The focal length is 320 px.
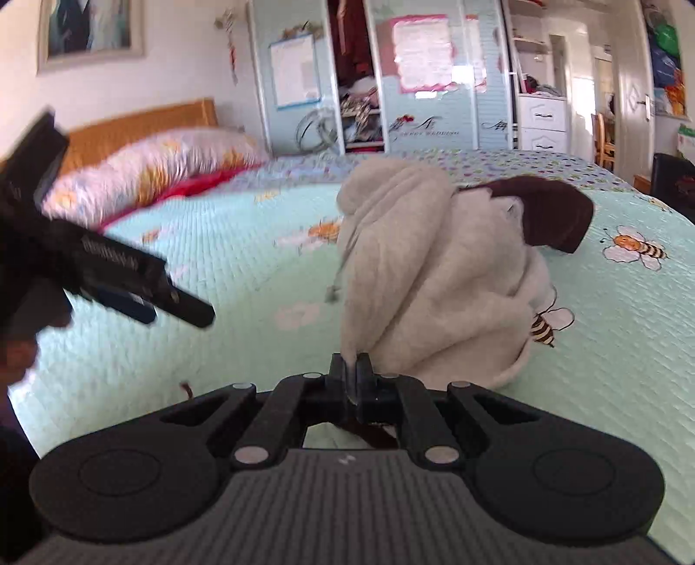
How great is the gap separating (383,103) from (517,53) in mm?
1127

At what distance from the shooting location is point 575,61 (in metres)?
2.726

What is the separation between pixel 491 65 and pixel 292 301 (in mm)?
2378

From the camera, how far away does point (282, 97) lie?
2.406m

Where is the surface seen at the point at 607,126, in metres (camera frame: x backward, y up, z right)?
(-2.996, 2.191, 3.555)

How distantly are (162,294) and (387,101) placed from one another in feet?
8.126

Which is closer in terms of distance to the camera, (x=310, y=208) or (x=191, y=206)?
(x=310, y=208)

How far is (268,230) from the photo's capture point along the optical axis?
2.088 ft

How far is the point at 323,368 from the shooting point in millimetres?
271

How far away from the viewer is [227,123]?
2.178 m

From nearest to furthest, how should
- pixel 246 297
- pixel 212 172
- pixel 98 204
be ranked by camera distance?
pixel 246 297 < pixel 98 204 < pixel 212 172

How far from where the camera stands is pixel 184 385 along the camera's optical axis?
0.876 feet

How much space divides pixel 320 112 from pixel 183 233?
2101mm

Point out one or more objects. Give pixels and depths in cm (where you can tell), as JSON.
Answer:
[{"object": "thin drawstring", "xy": [341, 270]}, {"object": "flowered pillow", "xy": [152, 170], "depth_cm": 108.8}, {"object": "wooden headboard", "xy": [143, 126], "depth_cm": 136.3}, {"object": "cream fleece garment", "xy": [428, 278]}]

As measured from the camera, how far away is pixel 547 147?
188.6cm

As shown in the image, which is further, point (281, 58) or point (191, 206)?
point (281, 58)

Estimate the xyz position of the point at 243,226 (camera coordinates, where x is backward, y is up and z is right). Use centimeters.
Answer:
(-69.2, 13.1, -23.5)

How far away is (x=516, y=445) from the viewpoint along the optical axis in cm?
5.5
